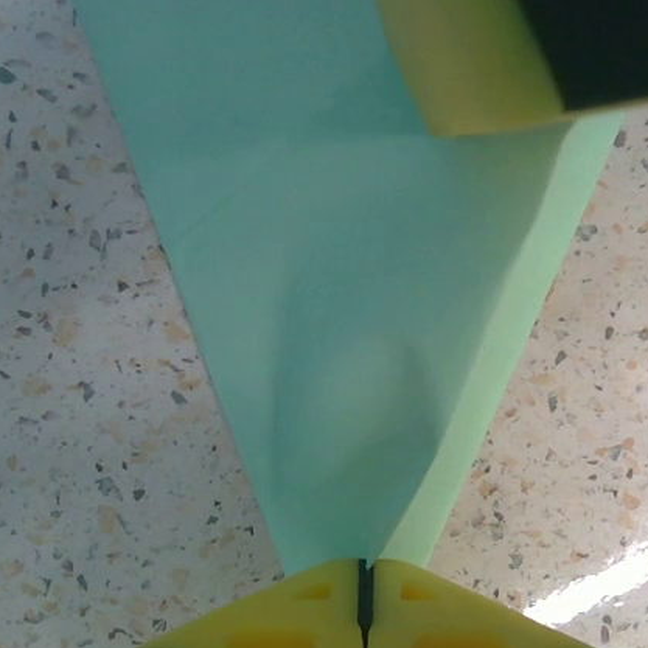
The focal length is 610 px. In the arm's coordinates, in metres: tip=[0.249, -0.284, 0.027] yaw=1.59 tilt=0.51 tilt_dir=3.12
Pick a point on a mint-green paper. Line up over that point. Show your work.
Mint-green paper: at (328, 310)
Going straight down, the gripper lands at: (365, 561)
Offset right in the picture ≈ -0.007 m
Offset up in the picture ≈ 0.045 m
Picture right, in the arm's axes = (cos(yaw), sin(yaw)) = (cos(1.59), sin(1.59)) = (-0.019, 1.000)
Picture up, in the arm's axes = (-sin(yaw), cos(yaw)) = (-1.000, -0.019)
Move = offset right × picture right + offset up × picture up = -0.007 × (-0.019, 1.000) + 0.045 × (-1.000, -0.019) = (-0.045, -0.008) m
Goal = tip + move = (0.249, -0.284) + (-0.045, -0.008) = (0.204, -0.292) m
Length of the move = √((-0.045)² + (-0.008)²) = 0.046 m
Already lined up (within 0.02 m)? 0.046 ≥ 0.02, so no
